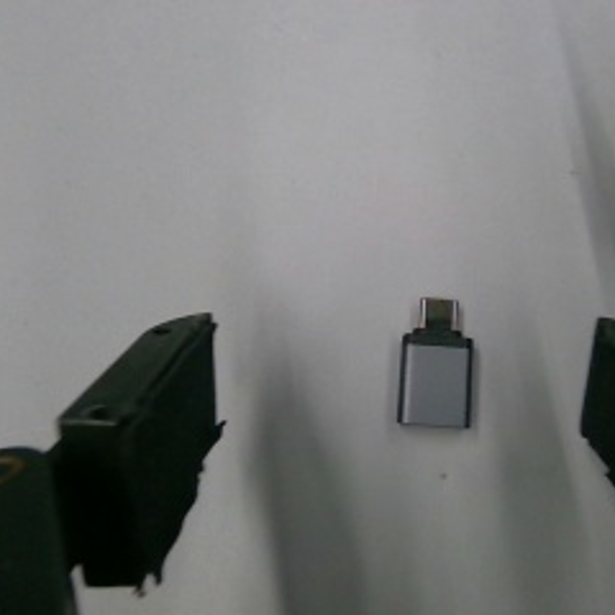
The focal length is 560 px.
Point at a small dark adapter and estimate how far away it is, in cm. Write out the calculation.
Position in the image: (439, 352)
Endpoints: (433, 426), (438, 301)
Size in the image = sqrt((438 - 433)**2 + (426 - 301)**2) = 125 px
True size ~ 2.6 cm
Depth = focal length * true size / size in the image = 560 * 2.6 / 125 = 11.6 cm
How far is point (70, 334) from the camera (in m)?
0.124
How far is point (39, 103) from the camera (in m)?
0.137
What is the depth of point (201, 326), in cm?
8.6
